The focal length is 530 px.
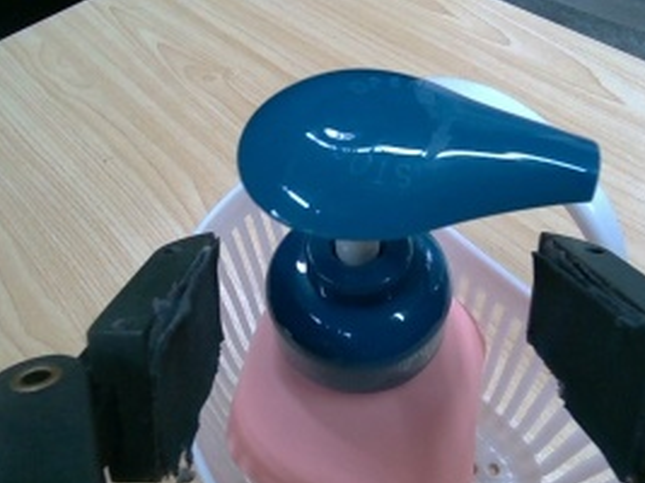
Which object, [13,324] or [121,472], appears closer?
[121,472]

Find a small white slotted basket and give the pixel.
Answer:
(554, 481)

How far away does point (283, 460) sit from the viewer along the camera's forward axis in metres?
0.13

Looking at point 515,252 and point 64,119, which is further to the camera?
point 64,119

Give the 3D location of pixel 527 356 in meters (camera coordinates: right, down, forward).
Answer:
(0.062, 0.035, 0.157)

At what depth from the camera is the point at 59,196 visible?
0.30 meters

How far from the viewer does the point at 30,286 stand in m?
0.27

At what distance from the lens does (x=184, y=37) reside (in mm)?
388

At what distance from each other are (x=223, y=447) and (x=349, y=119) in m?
0.10

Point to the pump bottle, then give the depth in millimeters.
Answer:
[363,394], 113 millimeters

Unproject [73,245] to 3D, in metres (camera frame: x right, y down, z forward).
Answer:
(-0.133, 0.002, 0.283)

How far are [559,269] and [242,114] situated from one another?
27.5cm

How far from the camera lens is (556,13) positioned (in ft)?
4.61

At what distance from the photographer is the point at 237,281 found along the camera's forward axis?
0.18m

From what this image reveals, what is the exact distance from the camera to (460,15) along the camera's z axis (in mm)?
376

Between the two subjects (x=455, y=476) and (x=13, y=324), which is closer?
(x=455, y=476)

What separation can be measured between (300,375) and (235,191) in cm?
7.3

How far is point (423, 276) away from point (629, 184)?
23.3 cm

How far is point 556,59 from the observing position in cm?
34.1
